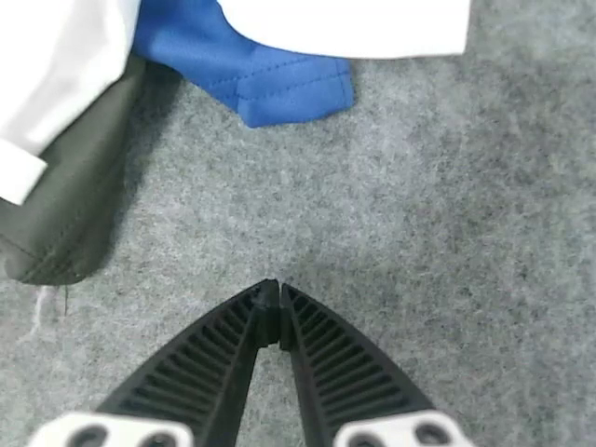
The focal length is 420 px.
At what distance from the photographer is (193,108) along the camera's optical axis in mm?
143

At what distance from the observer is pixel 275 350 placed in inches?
5.33

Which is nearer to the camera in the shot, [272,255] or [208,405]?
[208,405]

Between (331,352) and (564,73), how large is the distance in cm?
12.5

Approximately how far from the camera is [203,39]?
0.425 feet

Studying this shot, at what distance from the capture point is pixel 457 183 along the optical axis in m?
0.141

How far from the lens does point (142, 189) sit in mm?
140

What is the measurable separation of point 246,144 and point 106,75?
0.046 metres

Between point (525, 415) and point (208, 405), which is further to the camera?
point (525, 415)

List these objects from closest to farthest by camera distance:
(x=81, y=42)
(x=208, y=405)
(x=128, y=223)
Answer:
1. (x=208, y=405)
2. (x=81, y=42)
3. (x=128, y=223)

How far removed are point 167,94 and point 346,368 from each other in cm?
10.8

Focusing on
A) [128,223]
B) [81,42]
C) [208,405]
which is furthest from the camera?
[128,223]

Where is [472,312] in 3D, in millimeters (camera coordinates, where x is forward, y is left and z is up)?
(137, -54, -29)

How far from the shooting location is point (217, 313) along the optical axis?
0.109m

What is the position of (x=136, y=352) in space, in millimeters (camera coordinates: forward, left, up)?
(135, 55, -41)

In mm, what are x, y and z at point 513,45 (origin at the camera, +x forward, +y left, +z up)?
(145, -71, 62)

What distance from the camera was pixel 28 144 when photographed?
12.3 centimetres

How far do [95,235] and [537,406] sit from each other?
152mm

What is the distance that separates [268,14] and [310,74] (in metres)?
0.022

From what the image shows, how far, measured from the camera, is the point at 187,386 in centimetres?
8.5

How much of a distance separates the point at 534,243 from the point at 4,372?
0.581 ft

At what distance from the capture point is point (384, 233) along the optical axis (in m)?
0.139
